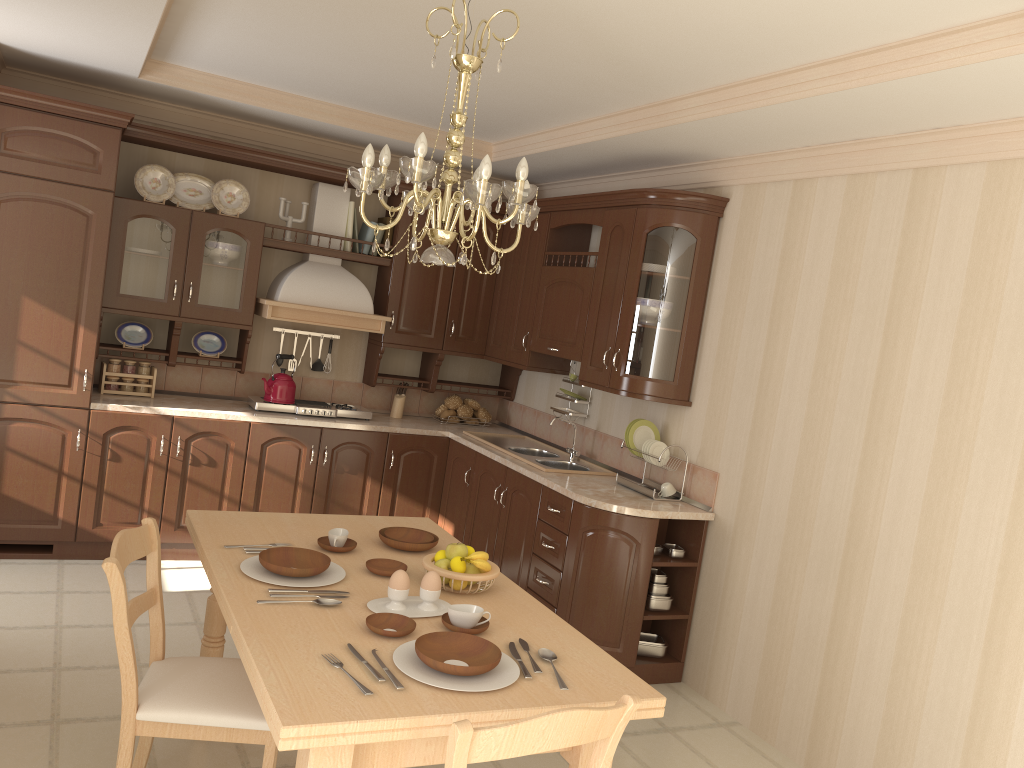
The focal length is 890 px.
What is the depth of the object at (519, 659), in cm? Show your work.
Edge pixels: (510, 642), (529, 679)
True size: about 10.3 cm
Apparent size = sqrt((529 - 510)^2 + (679 - 642)^2) = 42 px
Distance = focal length * true size / apparent size = 890 * 10.3 / 42 = 218.3 cm
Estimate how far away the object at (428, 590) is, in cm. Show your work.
Edge pixels: (432, 571), (426, 610)
True size: about 10.9 cm
Apparent size = sqrt((432 - 426)^2 + (610 - 571)^2) = 39 px
Distance = focal length * true size / apparent size = 890 * 10.9 / 39 = 248.7 cm
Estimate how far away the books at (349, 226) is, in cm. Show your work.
Edge pixels: (352, 201), (346, 251)
True size: about 31.0 cm
Apparent size = sqrt((352 - 346)^2 + (251 - 201)^2) = 50 px
Distance = focal length * true size / apparent size = 890 * 31.0 / 50 = 551.8 cm
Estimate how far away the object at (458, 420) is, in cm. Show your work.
Edge pixels: (437, 419), (490, 422)
True size: about 35.4 cm
Apparent size = sqrt((490 - 437)^2 + (422 - 419)^2) = 53 px
Distance = focal length * true size / apparent size = 890 * 35.4 / 53 = 594.5 cm
